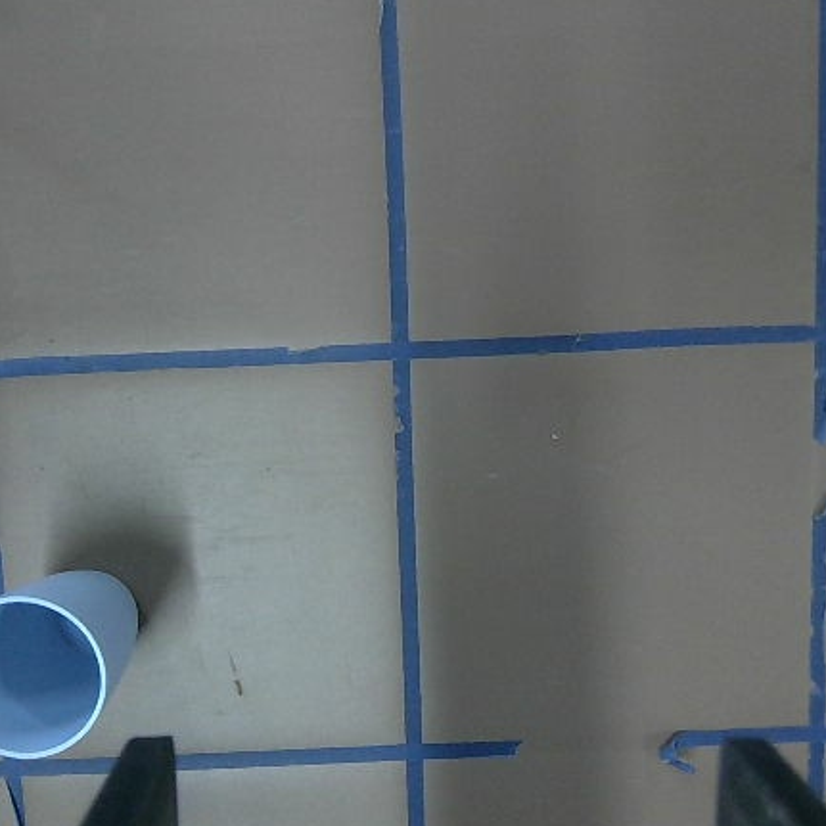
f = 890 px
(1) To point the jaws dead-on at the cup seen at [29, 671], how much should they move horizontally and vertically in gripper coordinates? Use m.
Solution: 0.204 m to the left, 0.107 m down.
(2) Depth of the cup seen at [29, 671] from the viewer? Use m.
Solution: Approx. 0.491 m.
